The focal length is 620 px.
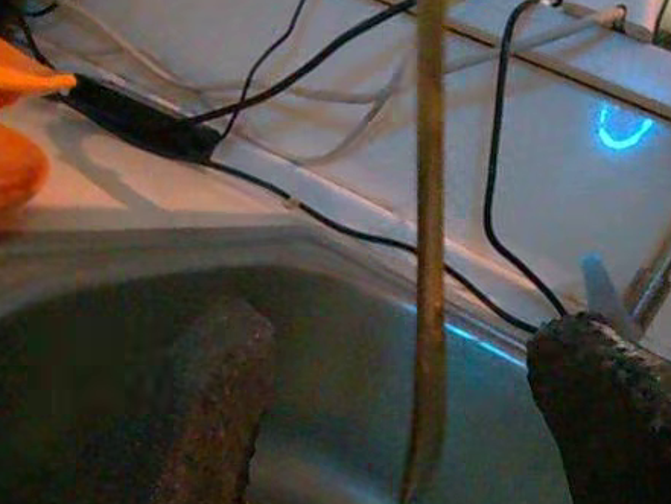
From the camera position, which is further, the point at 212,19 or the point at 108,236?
the point at 212,19

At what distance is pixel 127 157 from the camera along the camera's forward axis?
1.608 feet

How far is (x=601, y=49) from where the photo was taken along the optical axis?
1.500ft

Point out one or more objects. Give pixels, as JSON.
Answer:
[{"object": "spoon", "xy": [426, 215]}]

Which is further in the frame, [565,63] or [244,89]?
[244,89]

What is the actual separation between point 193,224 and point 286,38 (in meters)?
0.235

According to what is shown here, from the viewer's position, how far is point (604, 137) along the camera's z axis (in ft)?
1.549

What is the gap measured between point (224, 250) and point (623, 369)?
0.325 metres

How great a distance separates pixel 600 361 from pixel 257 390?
0.159 ft

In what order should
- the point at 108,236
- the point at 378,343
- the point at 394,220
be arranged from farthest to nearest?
the point at 394,220
the point at 378,343
the point at 108,236

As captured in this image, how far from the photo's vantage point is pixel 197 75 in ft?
1.974

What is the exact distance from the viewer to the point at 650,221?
0.456 m

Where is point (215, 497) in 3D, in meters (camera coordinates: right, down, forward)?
(-0.014, 0.028, 0.069)

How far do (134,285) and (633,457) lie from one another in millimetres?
265

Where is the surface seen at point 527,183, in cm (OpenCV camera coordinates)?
(15.8, -5.6, 49.5)

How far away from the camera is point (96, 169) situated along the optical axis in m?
0.427

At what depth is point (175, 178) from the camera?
0.490 metres

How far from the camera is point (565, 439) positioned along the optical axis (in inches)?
3.46
